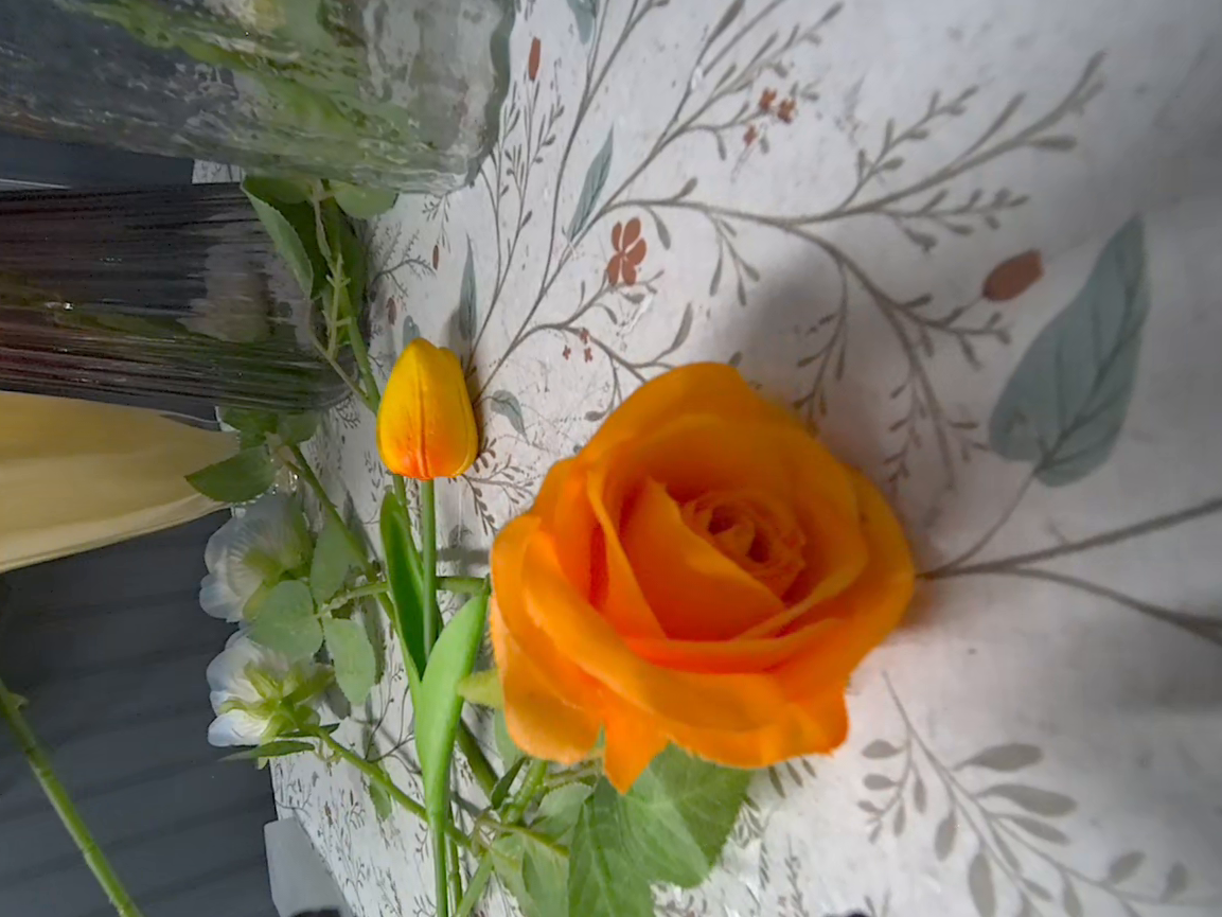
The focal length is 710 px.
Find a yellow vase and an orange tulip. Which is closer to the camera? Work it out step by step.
Yellow vase: at (33, 479), depth ≈ 41.3 cm
Orange tulip: at (428, 443), depth ≈ 24.4 cm
Comparison: 24.4 < 41.3
Closer to the camera: orange tulip
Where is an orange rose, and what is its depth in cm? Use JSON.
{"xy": [704, 563], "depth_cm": 11.2}
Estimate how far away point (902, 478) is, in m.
0.125
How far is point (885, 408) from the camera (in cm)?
12.6
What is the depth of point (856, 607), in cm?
11.2
